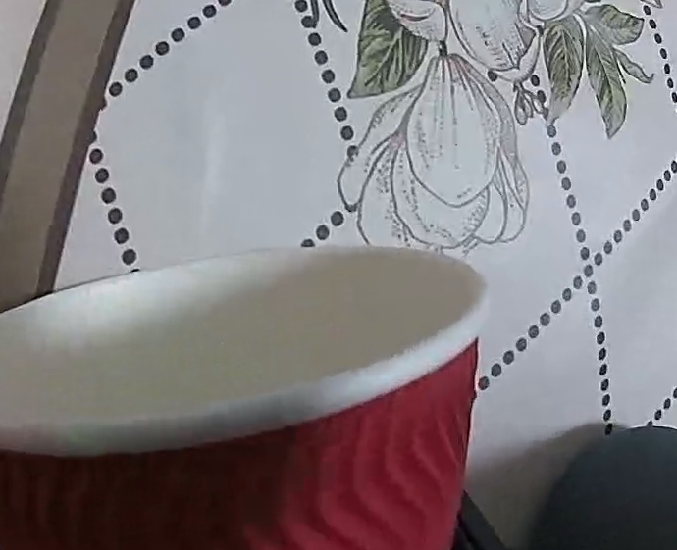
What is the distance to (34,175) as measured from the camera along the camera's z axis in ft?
0.425

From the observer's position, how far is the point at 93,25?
0.432 feet

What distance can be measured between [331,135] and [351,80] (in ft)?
0.053

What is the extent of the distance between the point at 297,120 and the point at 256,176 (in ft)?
0.060

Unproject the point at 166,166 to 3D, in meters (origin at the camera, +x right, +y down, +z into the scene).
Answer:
(-0.040, -0.027, 0.138)

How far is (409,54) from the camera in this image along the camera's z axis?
154 mm

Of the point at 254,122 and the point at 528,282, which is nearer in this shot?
the point at 254,122

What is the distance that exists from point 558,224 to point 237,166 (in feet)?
0.313

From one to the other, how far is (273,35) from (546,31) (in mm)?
85

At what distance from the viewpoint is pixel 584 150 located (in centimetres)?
17.4

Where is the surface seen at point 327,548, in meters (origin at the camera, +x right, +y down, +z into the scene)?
(0.000, 0.033, 0.067)

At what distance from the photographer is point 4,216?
0.128 meters

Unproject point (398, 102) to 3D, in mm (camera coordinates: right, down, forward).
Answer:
(17, -45, 154)

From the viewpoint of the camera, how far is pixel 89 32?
13.2 centimetres

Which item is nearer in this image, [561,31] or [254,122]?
[254,122]

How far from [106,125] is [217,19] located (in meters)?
0.039

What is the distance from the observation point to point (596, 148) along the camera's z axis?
17.6 centimetres

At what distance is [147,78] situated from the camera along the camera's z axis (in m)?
0.136

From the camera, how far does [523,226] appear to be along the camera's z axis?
0.550ft

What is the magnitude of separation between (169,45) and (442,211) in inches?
3.24
